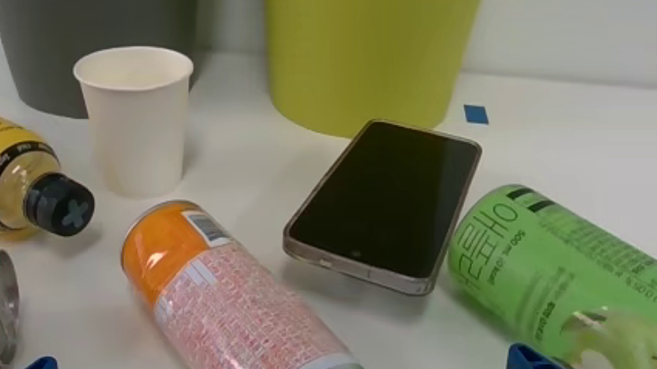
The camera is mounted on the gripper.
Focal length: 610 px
1. I need the width of the white cup. Use mm. Roughly is fine.
57
2. Which sits closer to the camera, the black phone or the orange-and-pink can, in this frame?
orange-and-pink can
3. Need the closer of the white cup and the green bottle to the camera.
green bottle
4. The white cup length (mm)? Roughly is fine.
99
